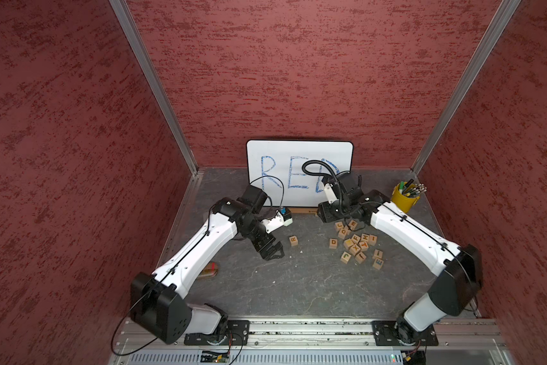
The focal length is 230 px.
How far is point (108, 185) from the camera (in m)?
0.698
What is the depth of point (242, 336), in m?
0.742
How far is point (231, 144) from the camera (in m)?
1.148
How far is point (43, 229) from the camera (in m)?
0.519
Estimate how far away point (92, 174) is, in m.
0.642
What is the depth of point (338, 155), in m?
0.914
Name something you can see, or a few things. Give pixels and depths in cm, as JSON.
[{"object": "wooden block purple i", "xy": [360, 256], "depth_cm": 90.1}, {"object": "wooden block letter X", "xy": [354, 249], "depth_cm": 91.5}, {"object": "wooden block green J", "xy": [345, 256], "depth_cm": 90.0}, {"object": "wooden block blue E", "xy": [377, 263], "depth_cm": 88.6}]
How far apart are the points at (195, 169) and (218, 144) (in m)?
0.212
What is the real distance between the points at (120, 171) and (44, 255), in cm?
30.6
